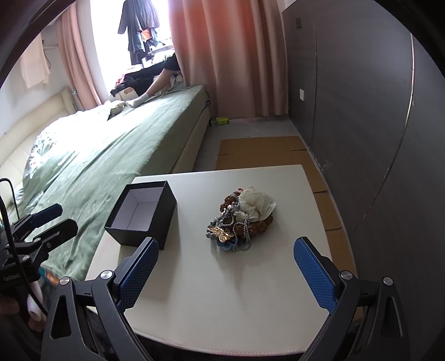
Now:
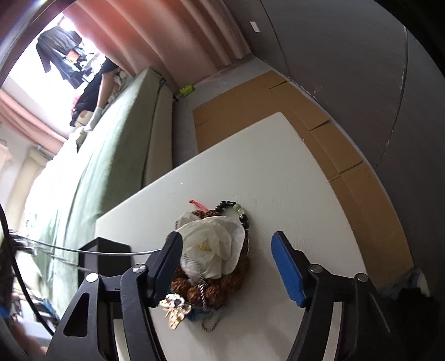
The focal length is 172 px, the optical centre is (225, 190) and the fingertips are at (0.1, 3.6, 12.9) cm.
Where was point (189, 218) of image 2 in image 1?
[247, 191]
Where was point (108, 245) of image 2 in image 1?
[167, 192]
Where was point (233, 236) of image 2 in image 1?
[270, 204]
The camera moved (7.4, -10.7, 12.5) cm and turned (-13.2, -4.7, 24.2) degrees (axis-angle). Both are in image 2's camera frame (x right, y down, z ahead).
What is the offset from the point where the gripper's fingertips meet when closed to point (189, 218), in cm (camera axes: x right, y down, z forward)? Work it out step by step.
Match in image 1: (247, 191)
Lens distortion: small
Corrected for the turn = (247, 191) rotated by (13.2, 4.7, -24.2) degrees = (252, 139)
Disparity in y = 139 - 218 = -79 px
Pixels from centre = 139 - 190 = -51 px
Depth = (focal length × move down - pixels from centre × move ahead) / disparity = (172 × (-10.7) - (-51) × 12.5) / (-79) = (-1840.4 - (-637.5)) / (-79) = -1202.9 / (-79) = 15.2 cm
Right of the camera = (x - centre x) × depth / focal length = (189 - 225) × 15.2 / 172 = -3.2 cm
Down from the camera = (y - centre y) × depth / focal length = (218 - 190) × 15.2 / 172 = 2.5 cm
From the fingertips = (right, down, depth) - fingertips = (-3.2, 2.5, 15.2) - (0.1, 3.6, 12.9) = (-3.3, -1.1, 2.3) cm
Between the fingers? no
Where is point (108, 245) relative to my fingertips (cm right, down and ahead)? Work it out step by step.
Match in image 1: (167, 192)
Lens distortion: too large to triangulate
Estimated depth ≈ 18.8 cm
Right of the camera ≈ -16.1 cm
Down from the camera ≈ 7.5 cm
From the fingertips = (right, down, depth) - fingertips = (-16.1, 7.5, 18.8) - (0.1, 3.6, 12.9) = (-16.2, 3.9, 5.9) cm
Between the fingers? no
